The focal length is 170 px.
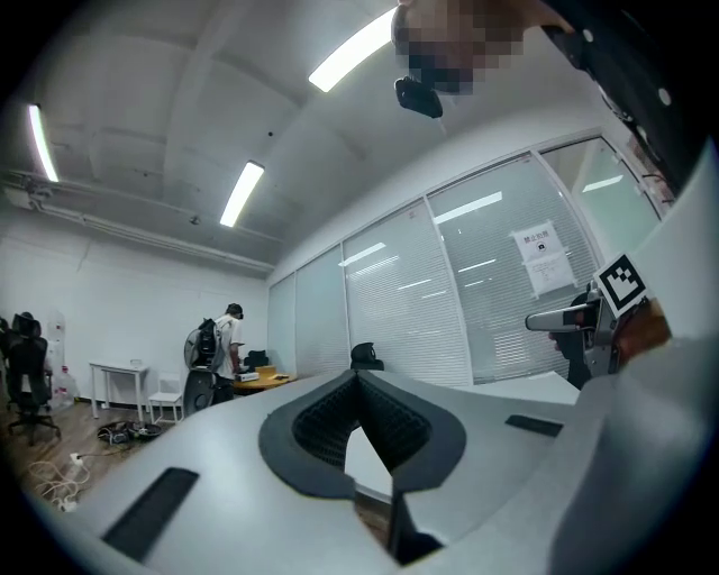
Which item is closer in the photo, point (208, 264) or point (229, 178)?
point (229, 178)

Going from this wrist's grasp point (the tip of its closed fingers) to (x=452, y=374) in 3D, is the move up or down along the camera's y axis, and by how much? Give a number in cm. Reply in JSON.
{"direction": "down", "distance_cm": 56.4}

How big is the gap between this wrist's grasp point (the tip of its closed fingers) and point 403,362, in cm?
134.9

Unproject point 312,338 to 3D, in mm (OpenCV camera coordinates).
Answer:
(-544, 655, 2068)

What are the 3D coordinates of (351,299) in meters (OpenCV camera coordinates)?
(-0.050, 0.128, 1.764)

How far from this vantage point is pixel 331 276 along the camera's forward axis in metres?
2.027

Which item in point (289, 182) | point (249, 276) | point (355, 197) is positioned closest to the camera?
point (355, 197)

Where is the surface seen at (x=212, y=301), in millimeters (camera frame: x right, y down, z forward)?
(-2510, 254, 2463)

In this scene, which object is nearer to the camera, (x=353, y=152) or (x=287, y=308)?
(x=353, y=152)

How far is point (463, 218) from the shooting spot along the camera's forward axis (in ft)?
3.777

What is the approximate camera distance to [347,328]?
1709 mm

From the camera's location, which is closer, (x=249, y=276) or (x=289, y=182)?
(x=289, y=182)

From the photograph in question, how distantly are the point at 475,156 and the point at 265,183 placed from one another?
281.2 centimetres

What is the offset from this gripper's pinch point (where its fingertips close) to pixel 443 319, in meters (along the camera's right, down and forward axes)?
(0.630, 0.184, 1.038)

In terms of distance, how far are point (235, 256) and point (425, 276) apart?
3.021m

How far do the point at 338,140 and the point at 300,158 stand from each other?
597 millimetres

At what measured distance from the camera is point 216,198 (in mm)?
2270

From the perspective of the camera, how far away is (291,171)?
2.166m

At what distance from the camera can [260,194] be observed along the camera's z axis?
2.447m

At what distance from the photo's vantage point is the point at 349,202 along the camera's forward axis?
6.761 feet

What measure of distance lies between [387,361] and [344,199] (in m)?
2.042

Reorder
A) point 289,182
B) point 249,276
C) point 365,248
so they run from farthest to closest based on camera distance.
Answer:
point 249,276 > point 289,182 > point 365,248

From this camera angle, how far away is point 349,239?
1.942 metres

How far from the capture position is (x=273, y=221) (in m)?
3.068

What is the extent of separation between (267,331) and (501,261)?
3549mm

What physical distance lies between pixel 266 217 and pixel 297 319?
2.092 m

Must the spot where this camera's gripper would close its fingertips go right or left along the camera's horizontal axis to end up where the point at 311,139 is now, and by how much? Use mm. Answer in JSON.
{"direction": "left", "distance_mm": 579}
